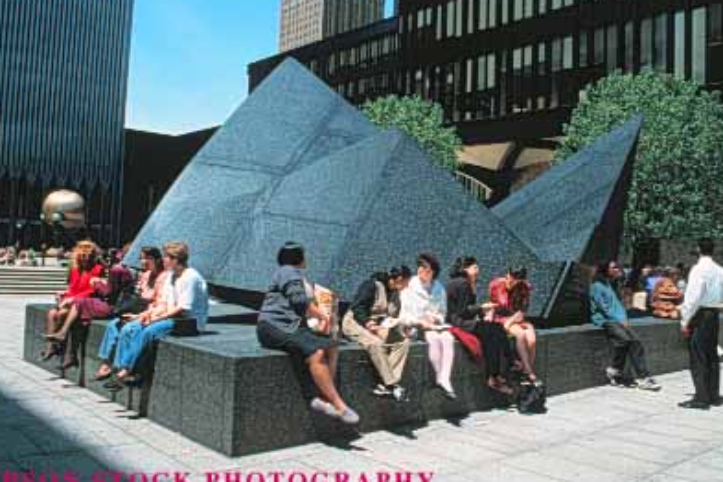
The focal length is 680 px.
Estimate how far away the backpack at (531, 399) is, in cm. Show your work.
Opposite edges: (531, 382), (531, 414)
Actual size ≈ 32.0 cm
Apparent size = 414 - 382 = 32 px
Distance = focal length * actual size / apparent size = 680 * 32.0 / 32 = 680.0 cm
